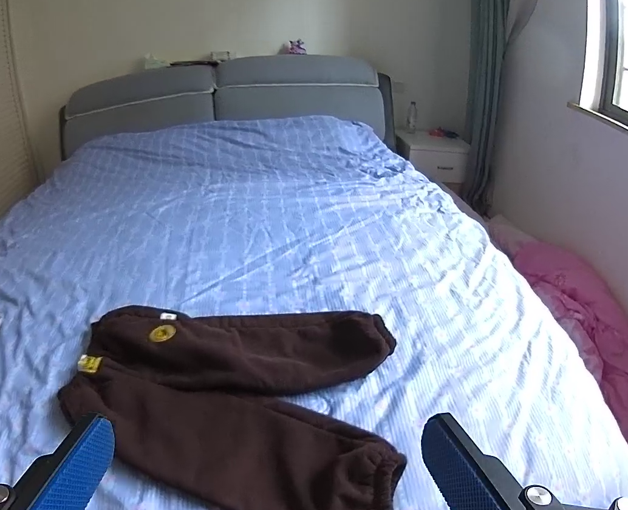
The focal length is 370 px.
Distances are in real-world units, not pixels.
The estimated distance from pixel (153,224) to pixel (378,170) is 0.85 m.
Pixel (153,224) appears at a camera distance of 1.00 m.
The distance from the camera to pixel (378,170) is 1.41 m.
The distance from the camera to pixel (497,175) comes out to 2.08 m.
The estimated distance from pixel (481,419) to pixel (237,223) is 0.76 m.
